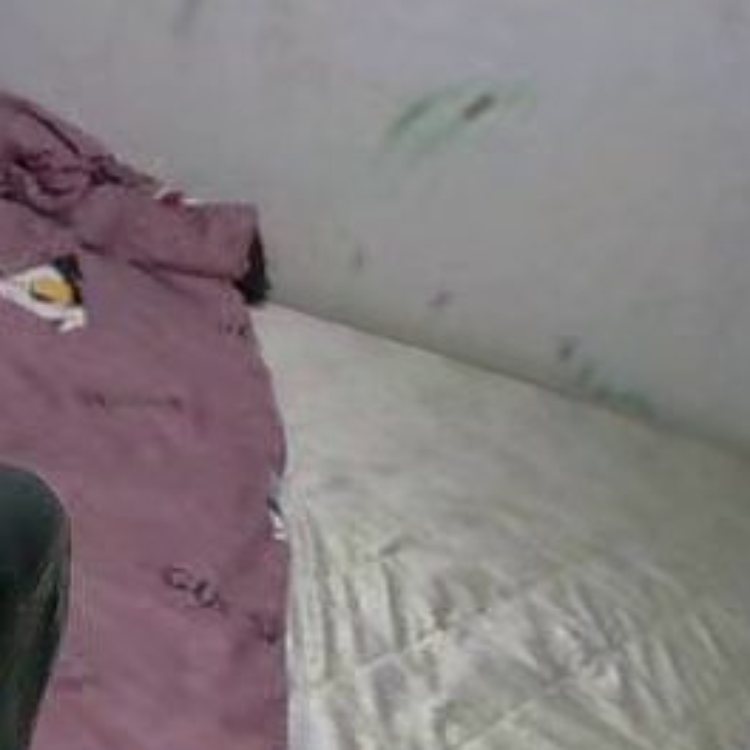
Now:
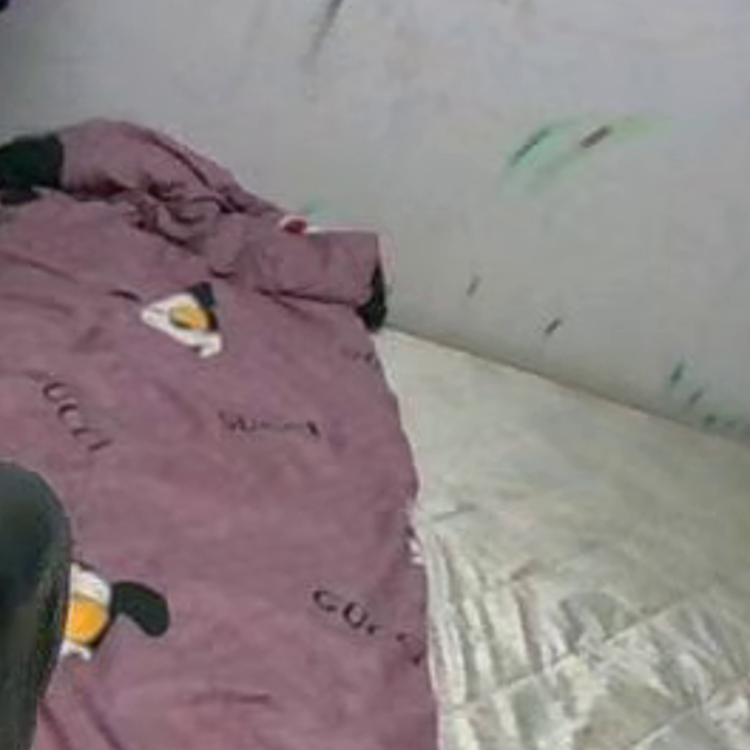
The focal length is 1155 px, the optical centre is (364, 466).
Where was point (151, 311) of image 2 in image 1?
[11, 284]
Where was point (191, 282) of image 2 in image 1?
[56, 255]
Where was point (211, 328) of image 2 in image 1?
[75, 301]
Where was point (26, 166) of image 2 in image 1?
out of view
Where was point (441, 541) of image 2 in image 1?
[310, 517]
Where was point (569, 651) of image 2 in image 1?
[437, 627]
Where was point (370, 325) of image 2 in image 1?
[249, 299]
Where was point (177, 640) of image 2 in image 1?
hidden
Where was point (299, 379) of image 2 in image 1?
[167, 353]
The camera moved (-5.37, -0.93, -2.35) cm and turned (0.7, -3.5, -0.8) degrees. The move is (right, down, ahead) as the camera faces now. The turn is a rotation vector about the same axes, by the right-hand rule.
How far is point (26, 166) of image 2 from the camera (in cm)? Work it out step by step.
Match in image 1: out of view, so can't triangulate
Depth ≈ 122.8 cm
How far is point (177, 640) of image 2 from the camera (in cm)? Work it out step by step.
Match in image 1: hidden, so can't triangulate
Depth ≈ 70.9 cm
